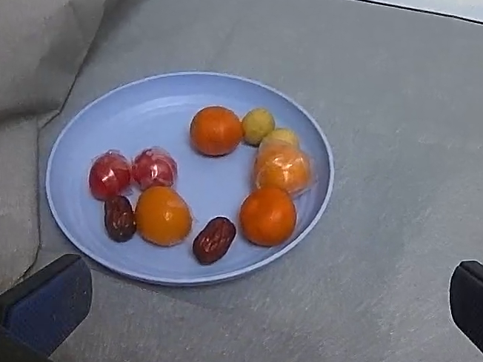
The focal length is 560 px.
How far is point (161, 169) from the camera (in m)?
0.370
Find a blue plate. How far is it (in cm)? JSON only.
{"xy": [138, 115], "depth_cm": 43.5}
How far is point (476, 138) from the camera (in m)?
0.441
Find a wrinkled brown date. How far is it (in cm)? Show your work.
Position in the image: (212, 243)
Opposite edges: (197, 260), (231, 223)
Size in pixels = sqrt((231 - 197)^2 + (260 - 223)^2) = 50 px
Actual size: about 3.2 cm
Distance = focal length * actual size / size in pixels = 560 * 3.2 / 50 = 35.8 cm
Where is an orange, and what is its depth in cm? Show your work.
Position in the image: (270, 212)
Opposite edges: (267, 186), (267, 246)
Size in pixels = 246 - 186 = 60 px
Actual size: about 3.8 cm
Distance = focal length * actual size / size in pixels = 560 * 3.8 / 60 = 35.5 cm
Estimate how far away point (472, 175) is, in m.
0.408
